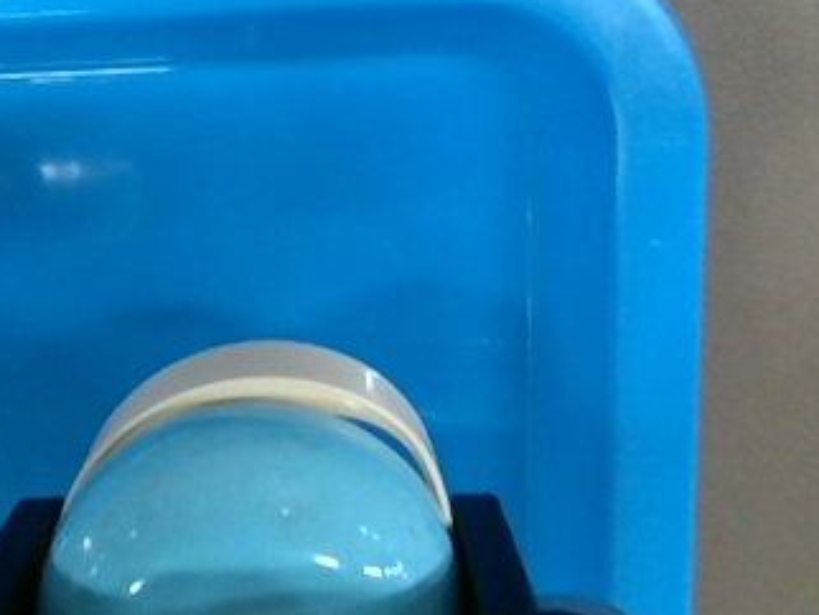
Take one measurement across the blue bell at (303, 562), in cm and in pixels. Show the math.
Actual span ≈ 5.3 cm
Edges: (47, 562), (456, 562)
Span in the image = 456 - 47 = 409 px
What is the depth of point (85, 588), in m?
0.12
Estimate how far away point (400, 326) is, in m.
0.19
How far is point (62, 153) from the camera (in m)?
0.19
